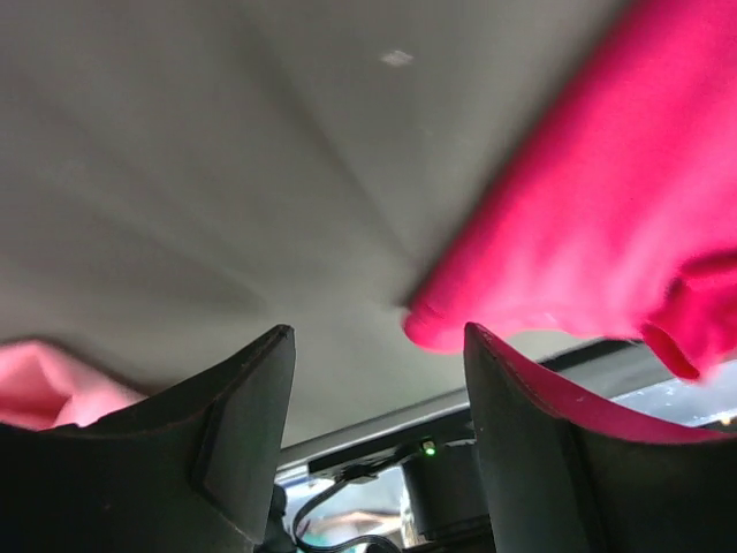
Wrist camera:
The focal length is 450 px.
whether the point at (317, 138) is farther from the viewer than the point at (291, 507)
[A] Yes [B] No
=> B
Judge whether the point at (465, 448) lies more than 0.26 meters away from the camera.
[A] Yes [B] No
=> A
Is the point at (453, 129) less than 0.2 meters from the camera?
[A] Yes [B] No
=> A
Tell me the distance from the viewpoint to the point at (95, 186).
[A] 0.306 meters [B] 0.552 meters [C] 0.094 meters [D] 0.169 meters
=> C
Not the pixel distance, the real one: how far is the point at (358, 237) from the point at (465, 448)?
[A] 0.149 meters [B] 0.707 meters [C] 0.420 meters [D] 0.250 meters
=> D
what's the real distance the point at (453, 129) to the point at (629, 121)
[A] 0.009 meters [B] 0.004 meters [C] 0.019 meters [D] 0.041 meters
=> D
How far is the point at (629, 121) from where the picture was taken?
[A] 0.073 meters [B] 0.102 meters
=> B
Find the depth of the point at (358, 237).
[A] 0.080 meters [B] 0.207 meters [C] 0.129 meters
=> C
